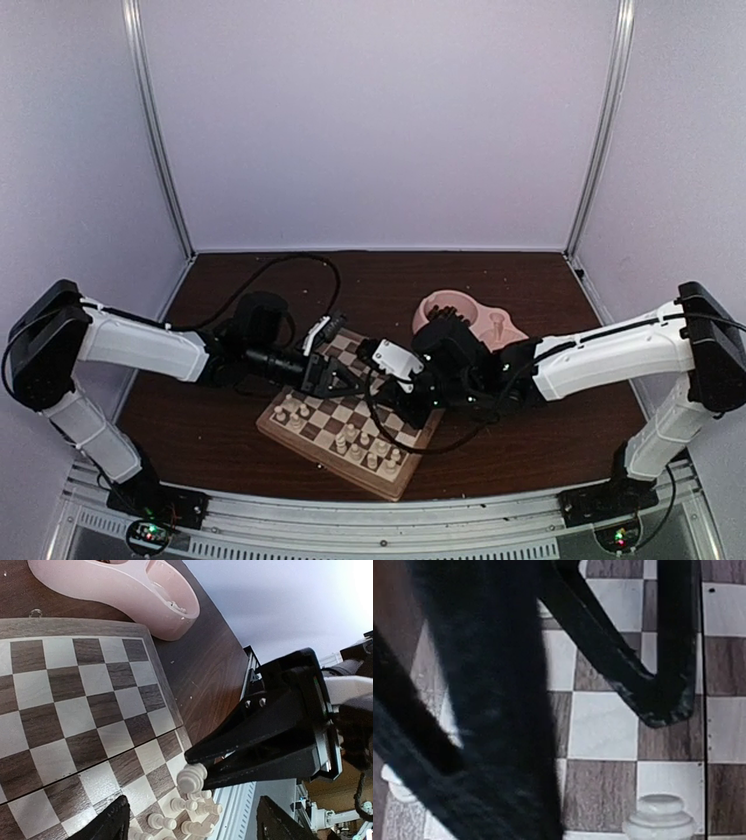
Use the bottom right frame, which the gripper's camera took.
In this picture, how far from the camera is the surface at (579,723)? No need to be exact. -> about 19 cm
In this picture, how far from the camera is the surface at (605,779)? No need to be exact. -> about 18 cm
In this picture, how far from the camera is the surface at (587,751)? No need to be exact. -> about 18 cm
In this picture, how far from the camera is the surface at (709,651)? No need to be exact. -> about 19 cm
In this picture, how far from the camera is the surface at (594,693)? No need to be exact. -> about 19 cm
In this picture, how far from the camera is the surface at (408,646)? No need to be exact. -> about 25 cm
